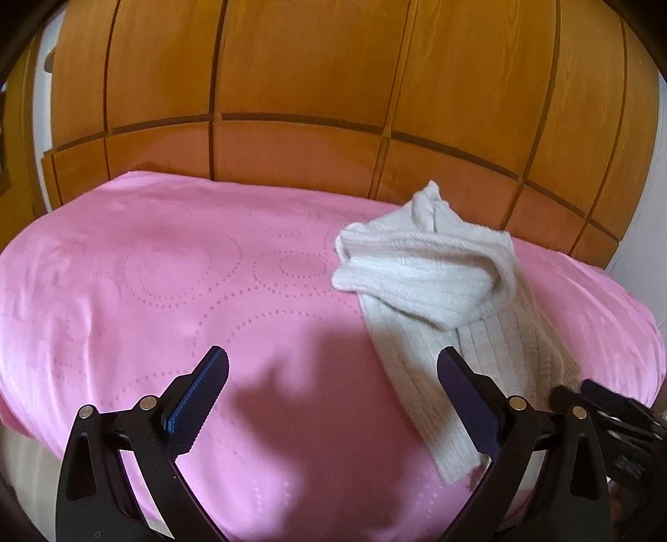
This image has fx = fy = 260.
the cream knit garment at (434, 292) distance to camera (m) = 0.225
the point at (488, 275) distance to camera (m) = 0.205
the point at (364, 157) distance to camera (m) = 0.507
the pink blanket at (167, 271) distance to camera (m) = 0.276
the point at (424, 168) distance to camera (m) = 0.515
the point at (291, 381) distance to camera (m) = 0.203
